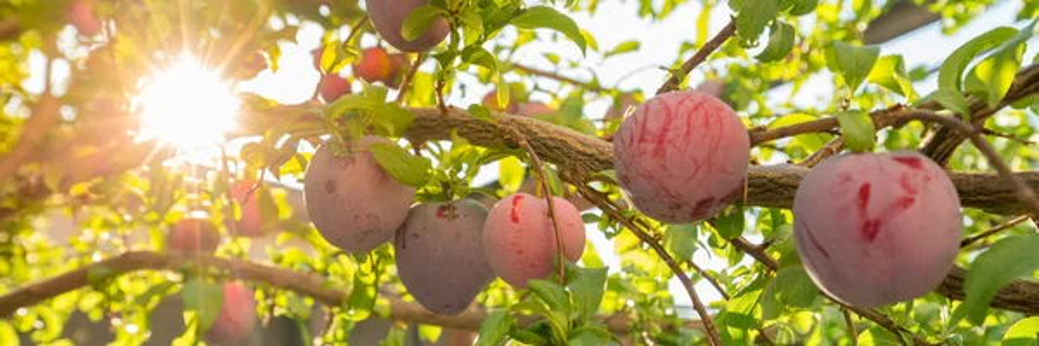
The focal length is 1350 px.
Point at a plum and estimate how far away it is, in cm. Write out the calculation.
Location: (877, 227)
Endpoints: (793, 229), (961, 224)
Apparent size = √((961 - 793)² + (229 - 224)²) = 168 px
Physical size ≈ 5.3 cm
Distance = focal length × physical size / apparent size = 1350 × 5.3 / 168 = 42.6 cm
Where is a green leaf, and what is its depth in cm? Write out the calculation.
Location: (968, 54)
Endpoints: (939, 82), (1005, 26)
Apparent size = √((1005 - 939)² + (82 - 26)²) = 87 px
Physical size ≈ 3.1 cm
Distance = focal length × physical size / apparent size = 1350 × 3.1 / 87 = 48.1 cm
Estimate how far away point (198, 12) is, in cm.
73.5
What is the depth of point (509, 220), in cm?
56.3
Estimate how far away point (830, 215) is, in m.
0.433
